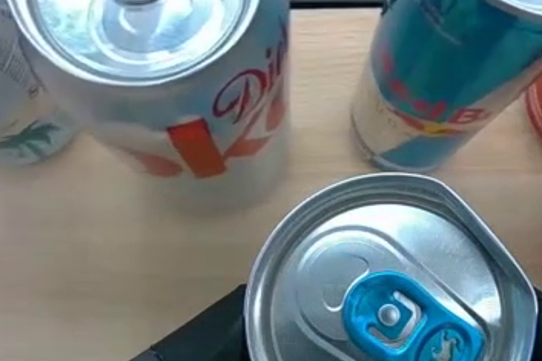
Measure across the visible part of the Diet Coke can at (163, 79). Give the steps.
Physical size ≈ 5.5 cm
Endpoints: (40, 79), (284, 79)
Size in the image = 284 − 40 = 244 px
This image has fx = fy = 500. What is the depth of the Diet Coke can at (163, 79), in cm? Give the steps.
Distance from the camera = focal length × physical size / size in the image = 500 × 5.5 / 244 = 11.3 cm
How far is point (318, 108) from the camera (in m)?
0.23
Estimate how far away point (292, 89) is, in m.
0.23
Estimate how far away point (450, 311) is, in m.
0.09
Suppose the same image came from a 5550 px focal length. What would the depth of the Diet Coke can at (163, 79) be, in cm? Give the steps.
Distance from the camera = focal length × physical size / size in the image = 5550 × 5.5 / 244 = 125.1 cm
